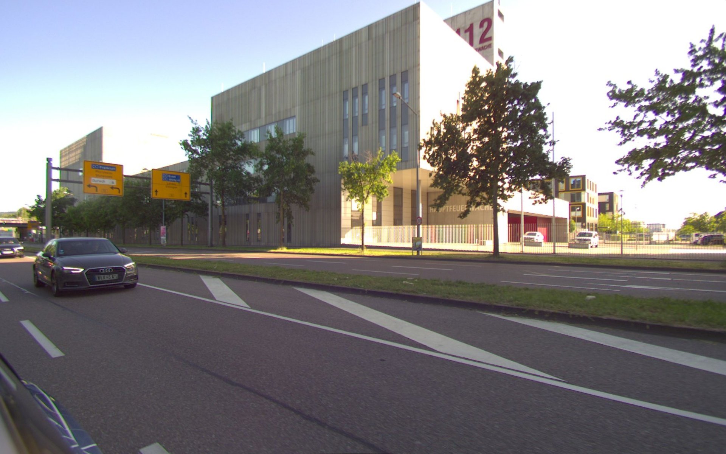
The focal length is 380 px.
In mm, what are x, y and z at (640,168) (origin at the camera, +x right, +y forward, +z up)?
(12977, 17269, 2543)

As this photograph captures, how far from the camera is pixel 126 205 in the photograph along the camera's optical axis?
176ft

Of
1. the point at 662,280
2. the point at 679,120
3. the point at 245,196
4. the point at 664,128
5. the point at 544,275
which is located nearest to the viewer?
the point at 662,280

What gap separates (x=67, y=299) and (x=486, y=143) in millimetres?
21172

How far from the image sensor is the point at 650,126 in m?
16.4

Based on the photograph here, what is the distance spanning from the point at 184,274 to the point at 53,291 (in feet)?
13.0

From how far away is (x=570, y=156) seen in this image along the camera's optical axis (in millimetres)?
20773

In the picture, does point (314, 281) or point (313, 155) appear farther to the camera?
point (313, 155)

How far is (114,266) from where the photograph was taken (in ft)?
34.8

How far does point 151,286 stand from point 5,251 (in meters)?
23.5

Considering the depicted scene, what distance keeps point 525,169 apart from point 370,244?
18.4m

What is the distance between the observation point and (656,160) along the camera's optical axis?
18.8 meters

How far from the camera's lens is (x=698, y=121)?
15.3 meters

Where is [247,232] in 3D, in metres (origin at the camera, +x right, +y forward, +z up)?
(-14.77, 50.79, -0.96)

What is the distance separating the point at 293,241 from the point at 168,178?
14849 millimetres

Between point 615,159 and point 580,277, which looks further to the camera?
point 615,159

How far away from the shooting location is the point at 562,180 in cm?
2331

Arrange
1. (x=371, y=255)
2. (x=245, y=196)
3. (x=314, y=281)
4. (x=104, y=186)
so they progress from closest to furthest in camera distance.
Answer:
(x=314, y=281), (x=371, y=255), (x=104, y=186), (x=245, y=196)

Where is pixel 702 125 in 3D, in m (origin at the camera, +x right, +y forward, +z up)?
(13.92, 15.20, 3.93)

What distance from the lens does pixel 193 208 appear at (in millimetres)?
46333

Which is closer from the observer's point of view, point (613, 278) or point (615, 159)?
point (613, 278)

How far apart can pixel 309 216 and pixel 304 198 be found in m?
5.44

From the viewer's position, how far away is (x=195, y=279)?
473 inches
